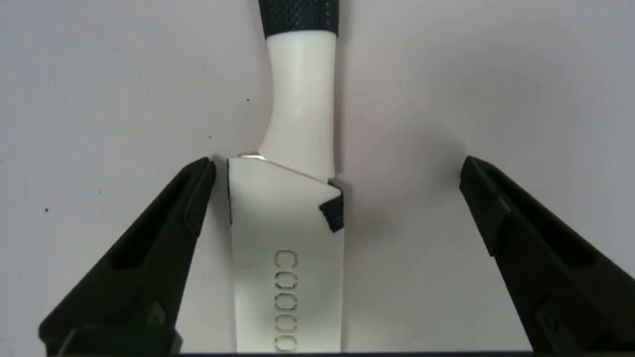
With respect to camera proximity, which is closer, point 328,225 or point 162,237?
point 162,237

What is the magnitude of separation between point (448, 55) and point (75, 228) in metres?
0.170

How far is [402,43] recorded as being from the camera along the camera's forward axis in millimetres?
123

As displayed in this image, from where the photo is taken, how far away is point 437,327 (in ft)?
0.492

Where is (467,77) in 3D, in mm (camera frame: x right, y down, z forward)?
(60, -39, 126)

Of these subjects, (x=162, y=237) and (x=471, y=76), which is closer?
(x=162, y=237)

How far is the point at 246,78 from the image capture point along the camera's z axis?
12.5cm

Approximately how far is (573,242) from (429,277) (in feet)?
0.238

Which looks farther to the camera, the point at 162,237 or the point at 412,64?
the point at 412,64

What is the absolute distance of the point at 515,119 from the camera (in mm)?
129

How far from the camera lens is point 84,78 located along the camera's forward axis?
124 mm

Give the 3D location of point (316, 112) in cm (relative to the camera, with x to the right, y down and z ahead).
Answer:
(0.0, -2.3, 11.6)

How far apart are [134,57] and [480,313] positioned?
0.601ft

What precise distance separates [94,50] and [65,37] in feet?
0.036

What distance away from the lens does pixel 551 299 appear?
74 mm

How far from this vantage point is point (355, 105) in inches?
5.02

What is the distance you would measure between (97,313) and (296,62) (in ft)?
0.293

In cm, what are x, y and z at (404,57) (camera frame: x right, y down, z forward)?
(3.4, -4.6, 12.4)

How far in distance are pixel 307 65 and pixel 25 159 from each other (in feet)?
0.397

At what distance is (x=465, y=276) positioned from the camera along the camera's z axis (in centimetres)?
14.3

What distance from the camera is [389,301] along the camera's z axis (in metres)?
0.146
